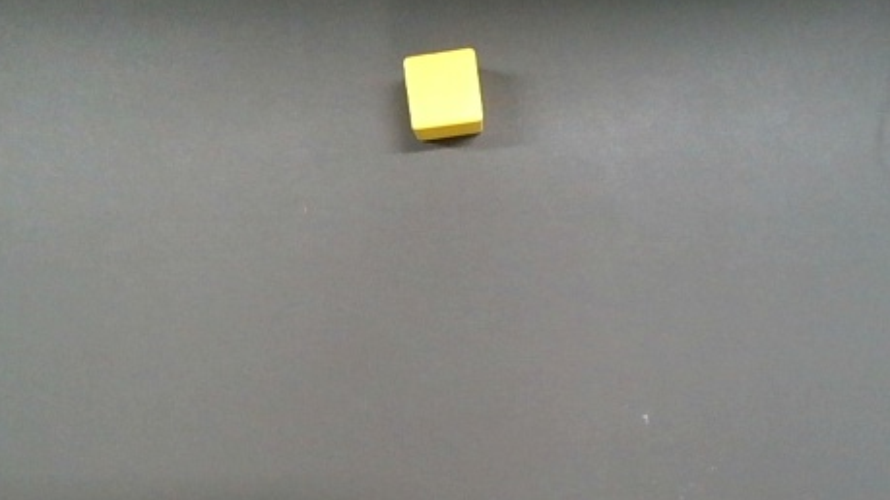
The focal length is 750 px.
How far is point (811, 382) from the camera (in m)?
0.575
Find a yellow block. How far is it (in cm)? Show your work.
Location: (441, 78)
Endpoints: (439, 53), (450, 136)
Apparent size = sqrt((450 - 439)^2 + (136 - 53)^2) = 84 px
Physical size ≈ 5.6 cm
Depth = focal length * physical size / apparent size = 750 * 5.6 / 84 = 50.0 cm
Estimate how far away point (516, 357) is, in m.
0.586
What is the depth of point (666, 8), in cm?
54.8
